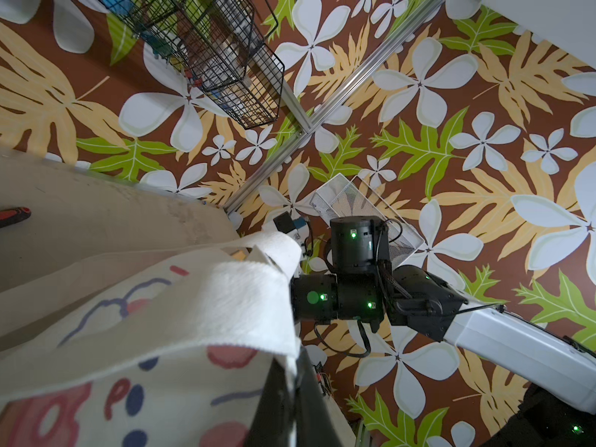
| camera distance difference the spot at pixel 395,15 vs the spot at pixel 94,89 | 29.6 cm |
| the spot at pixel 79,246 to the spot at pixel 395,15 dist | 89.7 cm |
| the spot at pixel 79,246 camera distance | 36.3 cm |
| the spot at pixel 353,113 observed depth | 79.9 cm |
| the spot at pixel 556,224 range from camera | 58.0 cm |
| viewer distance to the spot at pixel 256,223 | 89.2 cm |
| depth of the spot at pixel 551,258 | 57.8 cm |
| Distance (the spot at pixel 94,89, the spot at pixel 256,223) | 56.2 cm |
